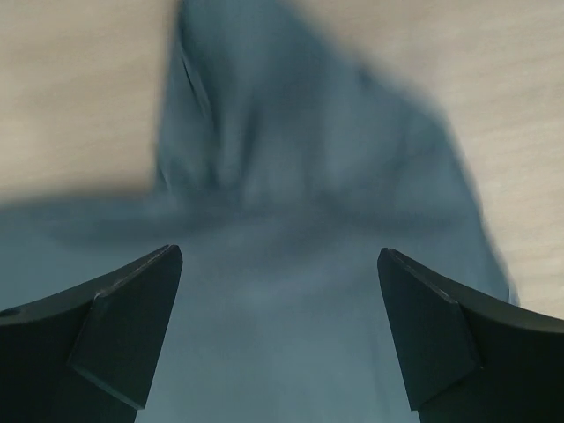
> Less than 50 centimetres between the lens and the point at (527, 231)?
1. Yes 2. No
1
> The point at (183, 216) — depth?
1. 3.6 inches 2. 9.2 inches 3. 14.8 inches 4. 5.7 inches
2
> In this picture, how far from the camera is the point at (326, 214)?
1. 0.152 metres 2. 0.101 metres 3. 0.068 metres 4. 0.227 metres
4
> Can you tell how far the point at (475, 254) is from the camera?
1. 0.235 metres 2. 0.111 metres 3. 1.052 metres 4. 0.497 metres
1
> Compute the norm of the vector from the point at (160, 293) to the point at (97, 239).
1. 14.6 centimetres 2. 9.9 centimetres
1
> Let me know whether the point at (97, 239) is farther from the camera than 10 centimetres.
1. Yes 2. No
1
